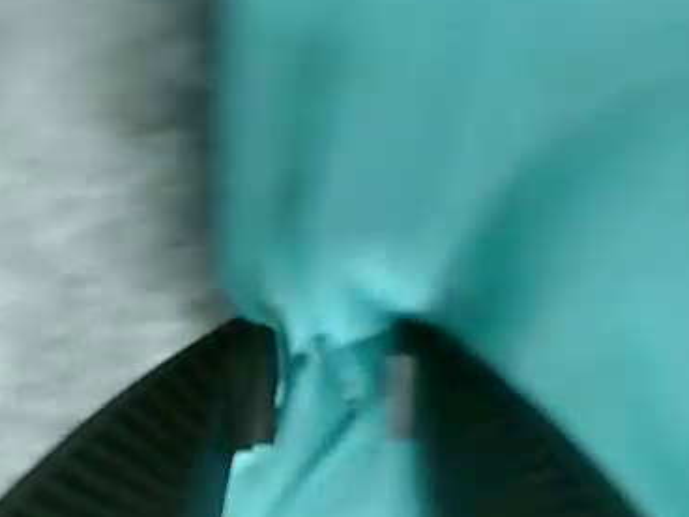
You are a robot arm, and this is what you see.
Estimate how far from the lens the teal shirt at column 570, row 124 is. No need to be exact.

About 95 mm

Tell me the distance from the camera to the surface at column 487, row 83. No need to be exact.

About 91 mm

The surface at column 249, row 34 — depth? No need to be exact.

About 85 mm

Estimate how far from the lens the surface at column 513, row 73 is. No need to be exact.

About 90 mm

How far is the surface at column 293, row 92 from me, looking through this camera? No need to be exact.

About 90 mm

